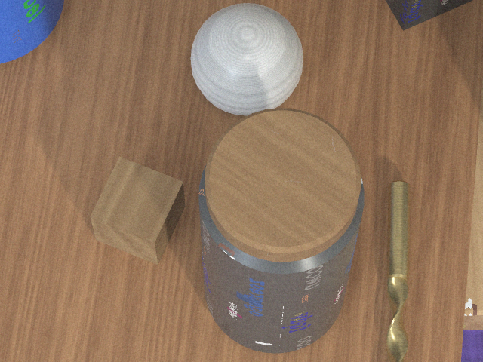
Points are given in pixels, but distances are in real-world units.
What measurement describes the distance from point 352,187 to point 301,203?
0.02 meters

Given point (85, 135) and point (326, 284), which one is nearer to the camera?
point (326, 284)

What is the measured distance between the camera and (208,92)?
2.548ft

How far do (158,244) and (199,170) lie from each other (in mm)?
57

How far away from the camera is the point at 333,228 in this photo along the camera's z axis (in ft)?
2.06

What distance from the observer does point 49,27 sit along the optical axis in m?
0.81

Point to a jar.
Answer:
(278, 228)

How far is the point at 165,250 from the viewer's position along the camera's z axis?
0.78 meters

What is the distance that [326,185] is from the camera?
63.4cm

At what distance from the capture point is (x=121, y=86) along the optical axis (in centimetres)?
81.4

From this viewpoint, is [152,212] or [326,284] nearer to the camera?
[326,284]

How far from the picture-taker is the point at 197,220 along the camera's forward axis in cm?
78.7

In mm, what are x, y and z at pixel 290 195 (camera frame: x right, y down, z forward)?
(20, 6, 633)

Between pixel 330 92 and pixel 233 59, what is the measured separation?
0.07m

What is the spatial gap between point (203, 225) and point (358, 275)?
14.4 centimetres

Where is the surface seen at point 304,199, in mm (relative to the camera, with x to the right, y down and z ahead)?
(25, 7, 632)

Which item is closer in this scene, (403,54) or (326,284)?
(326,284)

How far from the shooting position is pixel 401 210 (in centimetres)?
77.7
